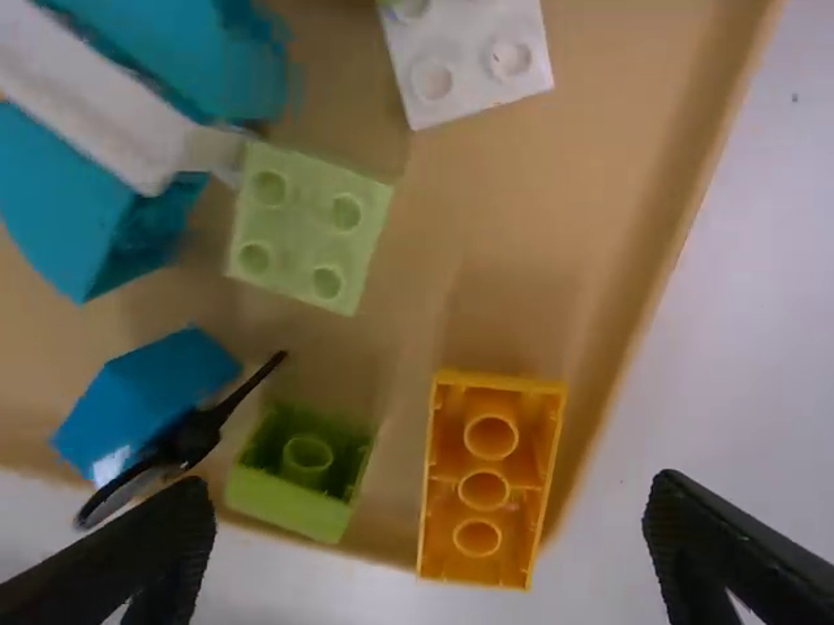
from the fingertips, is the orange block @ <485, 486> under 20 mm away
1: No
2: Yes

1: No

What is the fingertip distance to the white block @ <468, 59>?
1: 181 mm
2: 89 mm
3: 368 mm

2: 89 mm

Which side would I find the pale green block @ <309, 228> on relative to my fingers, left or right?
1: left
2: right

1: left

20 mm forward along the gripper axis — would that still leave it short of the pale green block @ <309, 228>?
1: Yes
2: No

1: Yes

vertical offset, wrist-cam image, gripper line to the pale green block @ <309, 228>
1: 42 mm up
2: 42 mm down

1: 42 mm up

